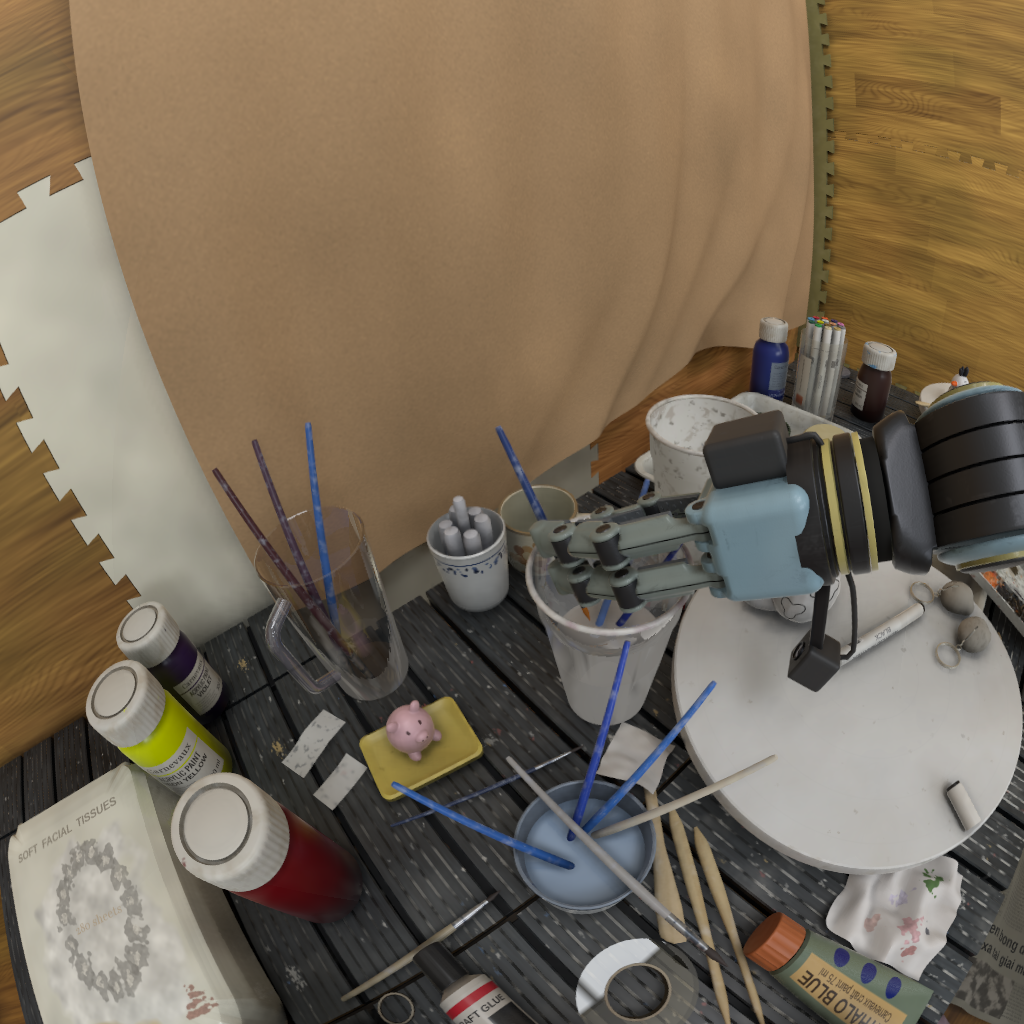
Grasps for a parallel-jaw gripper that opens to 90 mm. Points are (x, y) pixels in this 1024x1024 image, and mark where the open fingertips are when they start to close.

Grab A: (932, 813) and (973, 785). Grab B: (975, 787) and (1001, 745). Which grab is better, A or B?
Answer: A

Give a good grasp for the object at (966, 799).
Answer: [[942, 819], [973, 798]]

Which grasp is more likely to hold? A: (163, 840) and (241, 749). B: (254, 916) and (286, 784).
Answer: B

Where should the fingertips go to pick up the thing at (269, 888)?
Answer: [[215, 904], [280, 782]]

